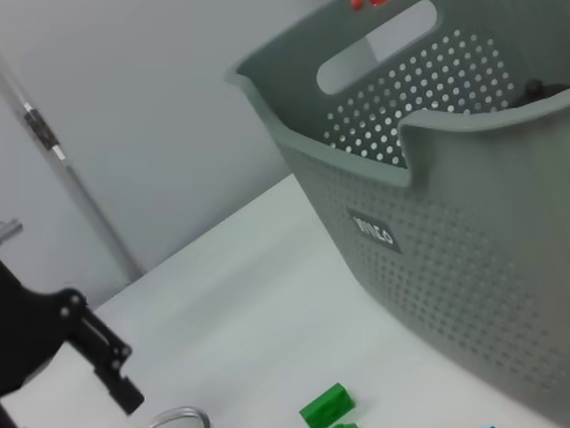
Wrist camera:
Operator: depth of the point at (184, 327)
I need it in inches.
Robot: 27.8
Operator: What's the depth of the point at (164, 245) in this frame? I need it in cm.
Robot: 88.2
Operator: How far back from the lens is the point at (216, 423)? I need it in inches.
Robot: 22.4
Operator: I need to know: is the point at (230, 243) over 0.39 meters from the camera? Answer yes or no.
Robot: Yes.
